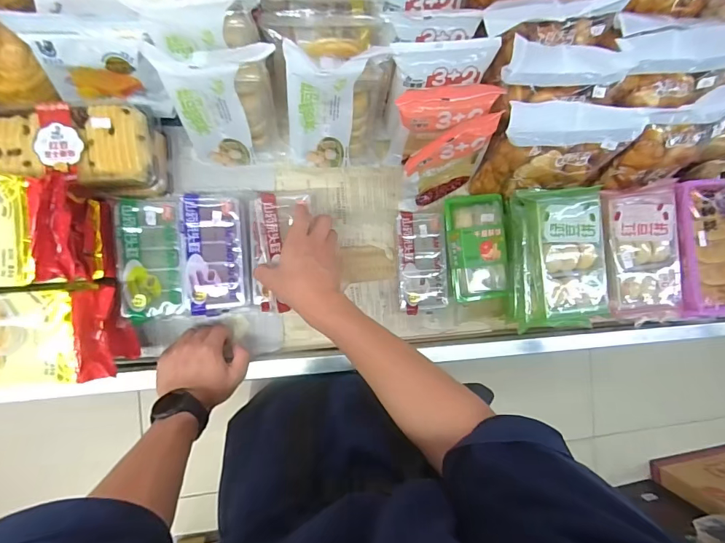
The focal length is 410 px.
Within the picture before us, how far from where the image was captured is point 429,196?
0.647 meters

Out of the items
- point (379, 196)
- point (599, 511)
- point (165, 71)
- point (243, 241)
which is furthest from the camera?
point (379, 196)

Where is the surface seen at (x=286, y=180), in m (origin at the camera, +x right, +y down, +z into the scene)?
(-0.116, -0.140, 0.631)

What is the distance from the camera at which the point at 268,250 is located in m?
0.561

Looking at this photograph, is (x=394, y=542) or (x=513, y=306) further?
(x=513, y=306)

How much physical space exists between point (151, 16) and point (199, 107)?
0.099 m

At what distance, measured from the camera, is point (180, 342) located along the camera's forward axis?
55.2 centimetres

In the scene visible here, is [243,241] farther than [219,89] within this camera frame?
Yes

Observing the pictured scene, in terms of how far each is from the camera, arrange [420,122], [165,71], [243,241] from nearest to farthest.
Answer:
[165,71]
[420,122]
[243,241]

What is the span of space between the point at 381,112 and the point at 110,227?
414 millimetres

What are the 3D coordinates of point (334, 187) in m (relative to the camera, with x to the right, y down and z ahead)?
(-0.044, -0.133, 0.642)

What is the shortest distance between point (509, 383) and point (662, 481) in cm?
66.9

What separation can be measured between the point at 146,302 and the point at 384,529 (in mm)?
433

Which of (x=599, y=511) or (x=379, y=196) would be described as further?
(x=379, y=196)

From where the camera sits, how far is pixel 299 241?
1.687 feet

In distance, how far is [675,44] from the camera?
516 mm

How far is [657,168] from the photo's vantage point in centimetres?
57.8

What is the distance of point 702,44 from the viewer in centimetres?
51.1

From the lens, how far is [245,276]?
57.9 cm

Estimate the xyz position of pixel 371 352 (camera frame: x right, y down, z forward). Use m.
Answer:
(0.010, 0.089, 0.445)

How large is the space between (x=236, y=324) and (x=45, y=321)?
0.230 m

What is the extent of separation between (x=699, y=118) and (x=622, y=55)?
0.437 feet

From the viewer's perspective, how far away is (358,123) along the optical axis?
22.82 inches
